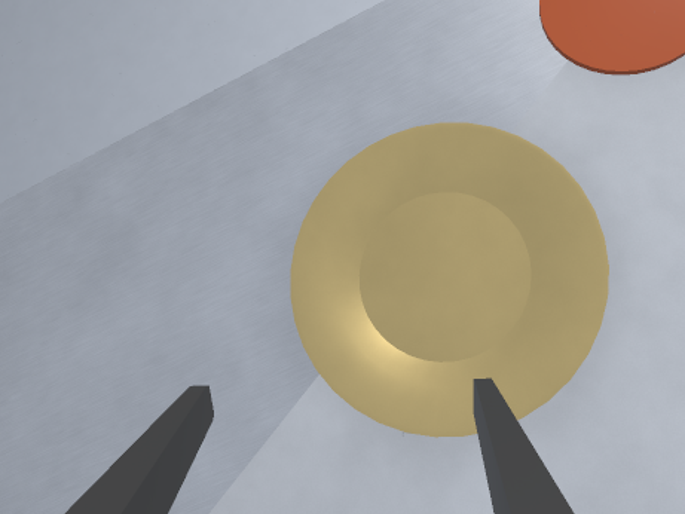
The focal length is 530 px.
Measured from the camera, point (x=232, y=352) is 331 mm away.
The plate near (x=449, y=277) appears at a camera distance of 292 mm.
The z-distance from the camera to point (x=336, y=8) is 1467 mm.
Measured in 3D, the distance from point (x=336, y=8) to the plate near (x=449, y=277) is 1370 mm.
In this photo, of point (x=363, y=318) and point (x=560, y=302), the one closer to the camera is point (x=560, y=302).
